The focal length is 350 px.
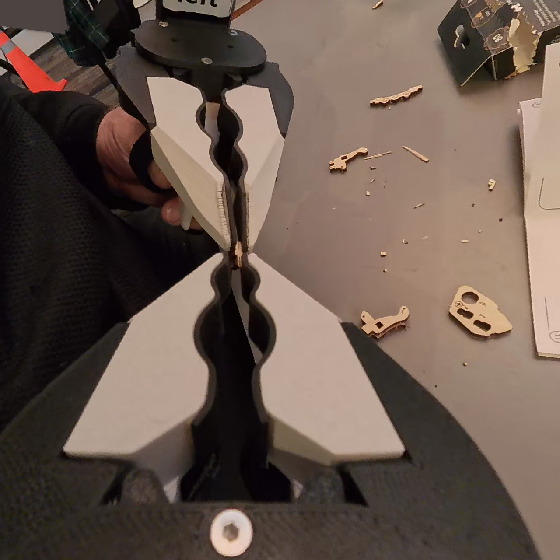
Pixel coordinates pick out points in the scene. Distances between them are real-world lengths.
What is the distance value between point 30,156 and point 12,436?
18.8 cm

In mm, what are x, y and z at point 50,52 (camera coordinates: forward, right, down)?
(3857, -2679, -2638)

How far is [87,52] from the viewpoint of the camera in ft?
5.630

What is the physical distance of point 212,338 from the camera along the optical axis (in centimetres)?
10.1

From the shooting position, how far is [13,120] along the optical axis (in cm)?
18.7

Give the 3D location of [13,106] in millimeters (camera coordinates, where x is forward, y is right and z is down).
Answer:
(193, -158, -103)

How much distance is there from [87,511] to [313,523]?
0.033m

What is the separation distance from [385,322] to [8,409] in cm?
19.3

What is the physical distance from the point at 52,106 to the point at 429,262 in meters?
0.303

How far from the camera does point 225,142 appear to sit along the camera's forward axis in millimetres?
182

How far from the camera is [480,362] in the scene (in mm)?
195

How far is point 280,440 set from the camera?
0.070 metres

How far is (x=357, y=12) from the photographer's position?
17.19 inches

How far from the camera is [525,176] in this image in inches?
9.25

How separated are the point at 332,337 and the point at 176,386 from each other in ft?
0.135

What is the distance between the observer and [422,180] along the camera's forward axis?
27.1 centimetres

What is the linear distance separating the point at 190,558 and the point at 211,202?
116 mm

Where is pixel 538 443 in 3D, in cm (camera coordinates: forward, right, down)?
(17.0, 11.3, 7.3)
